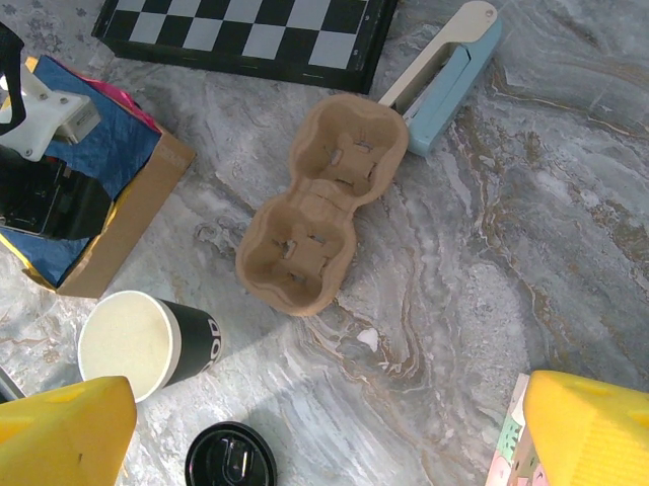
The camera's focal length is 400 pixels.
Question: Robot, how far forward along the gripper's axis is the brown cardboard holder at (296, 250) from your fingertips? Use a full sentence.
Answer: In the pointing direction, the distance still to close between the jaws and the brown cardboard holder at (296, 250) is 293 mm.

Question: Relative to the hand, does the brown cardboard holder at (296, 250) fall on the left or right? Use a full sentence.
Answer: To grasp the brown cardboard holder at (296, 250), the jaws have to slide left.

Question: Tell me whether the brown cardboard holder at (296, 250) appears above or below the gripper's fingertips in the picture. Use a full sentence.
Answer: The brown cardboard holder at (296, 250) appears above the gripper's fingertips in the picture.

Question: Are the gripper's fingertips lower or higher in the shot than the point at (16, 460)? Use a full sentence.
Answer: In the shot, the gripper's fingertips appear higher than the point at (16, 460).

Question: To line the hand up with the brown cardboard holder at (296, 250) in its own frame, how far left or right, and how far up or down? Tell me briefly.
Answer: Shift 30 mm left and 107 mm down.

